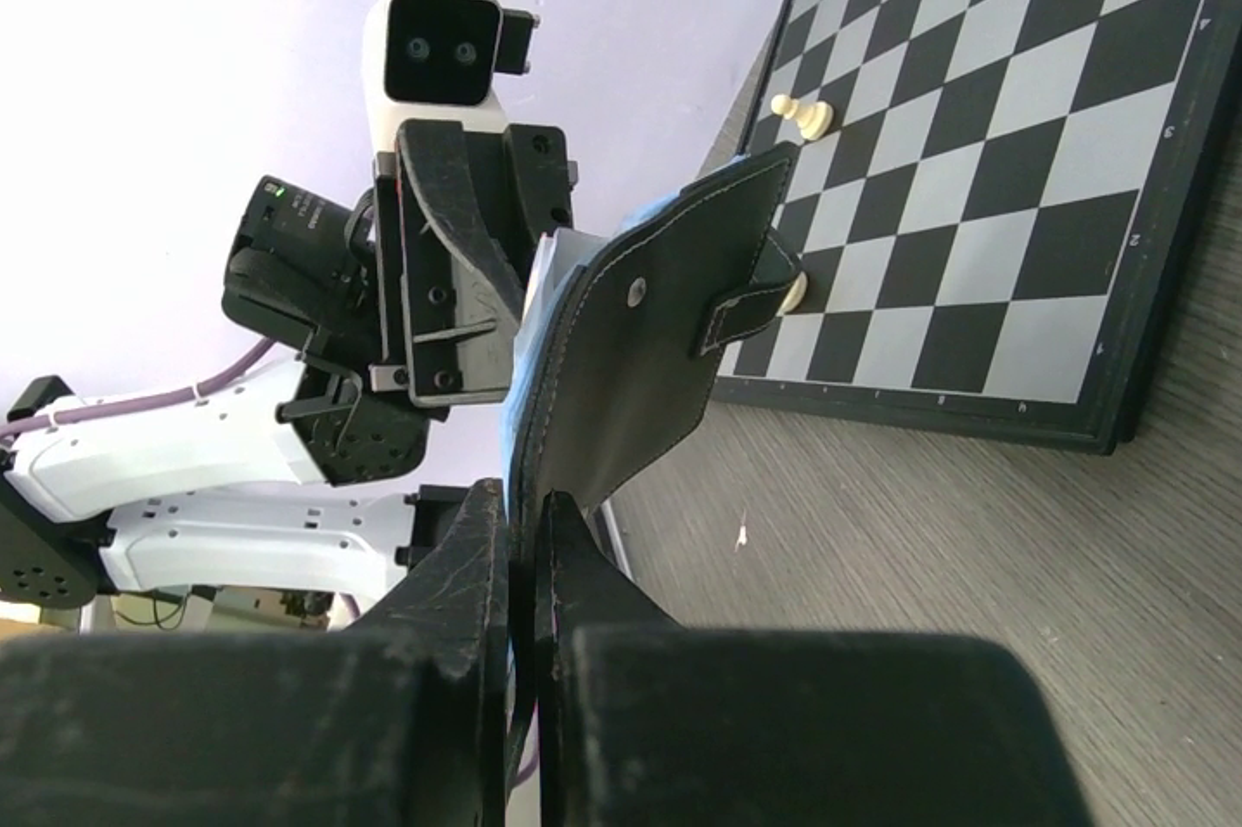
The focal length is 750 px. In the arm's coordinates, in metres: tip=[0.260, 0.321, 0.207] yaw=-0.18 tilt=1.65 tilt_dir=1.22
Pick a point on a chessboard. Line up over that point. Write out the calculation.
Chessboard: pixel (985, 220)
Going straight down, the gripper lands at: (1168, 715)
Error right in the picture ≈ 0.060 m (measured in the arm's xy plane; from this camera angle, the point appears left of the landing spot)
Error up in the picture ≈ 0.167 m
Picture right, in the arm's axes = (cos(yaw), sin(yaw)) = (cos(-0.18), sin(-0.18)) = (0.984, -0.179)
Picture up, in the arm's axes = (-sin(yaw), cos(yaw)) = (0.179, 0.984)
Move = error right · picture right + error up · picture up = 0.060 · (0.984, -0.179) + 0.167 · (0.179, 0.984) = (0.089, 0.154) m
New position = tip + move = (0.260, 0.321) + (0.089, 0.154) = (0.349, 0.475) m
Length of the move = √(0.089² + 0.154²) = 0.178 m
Lined up to begin with (within 0.02 m)? 0.178 ≥ 0.02, so no
